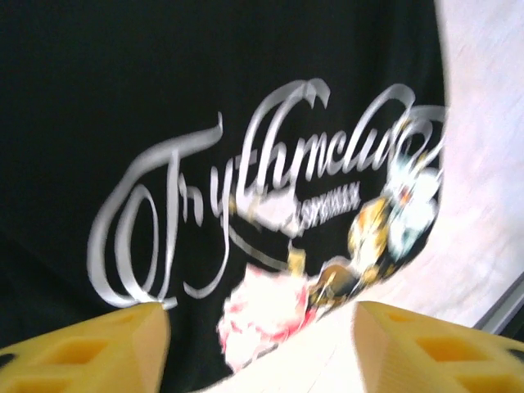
> Can you tell how far the t-shirt at 163,82 is from the camera? Give it in cm. Roughly is fine. Leave out the unit.
14
> Can you tell how far the lettering at 278,164 is from the camera? Give it in cm. Roughly is fine. Leave out the unit.
16
> What is the lateral distance, with direction, from the gripper tips to the t-shirt at 163,82? Give it in cm. Roughly is fine.
4 to the left
> wrist cam says up or down from the tool axis for the t-shirt at 163,82?
up
> hmm, the lettering at 278,164... left of my hand or right?
right
> Would you say the end effector should go up or down, in its camera view, to point directly at the lettering at 278,164?
up
